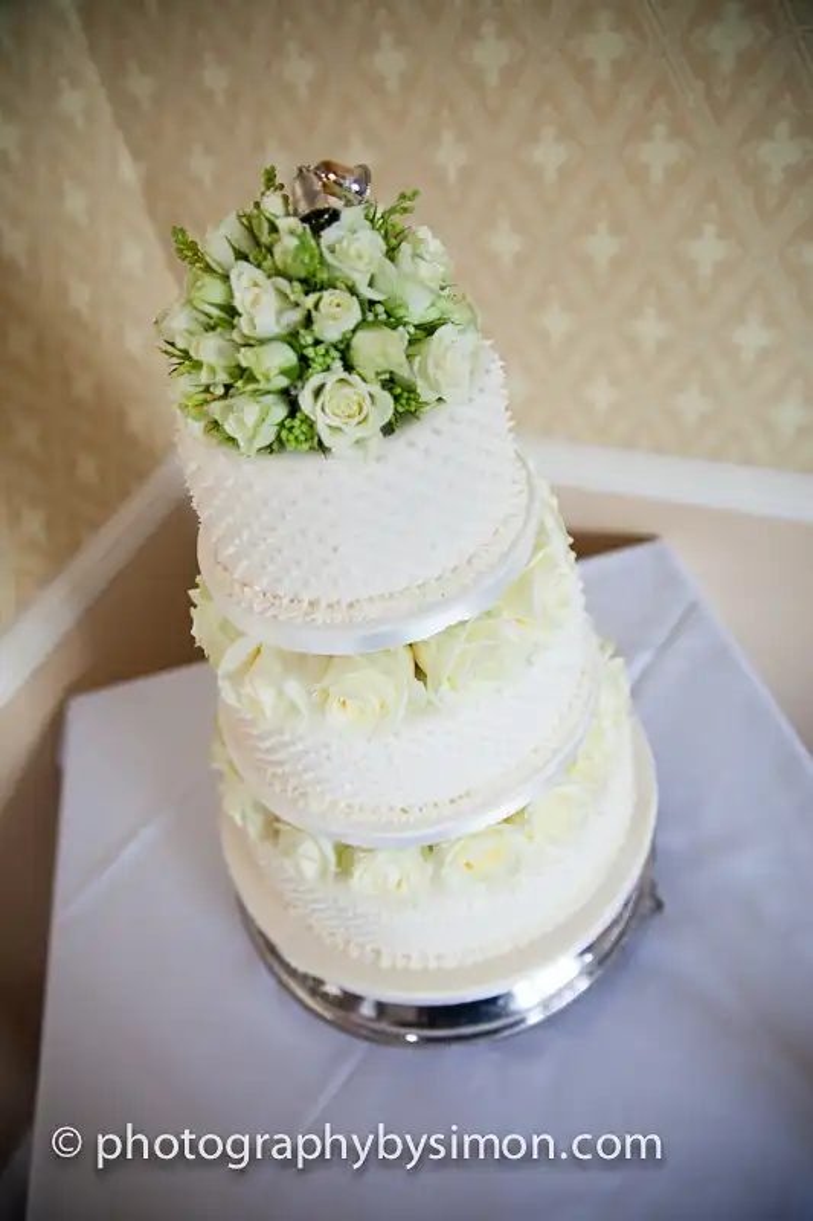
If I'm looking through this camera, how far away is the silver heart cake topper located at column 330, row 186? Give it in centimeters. roughly 72.2 centimetres
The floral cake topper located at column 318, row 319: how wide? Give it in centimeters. roughly 16.7 centimetres
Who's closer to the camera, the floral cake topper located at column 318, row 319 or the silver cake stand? the floral cake topper
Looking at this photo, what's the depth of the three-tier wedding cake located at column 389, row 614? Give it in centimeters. roughly 76.1 centimetres
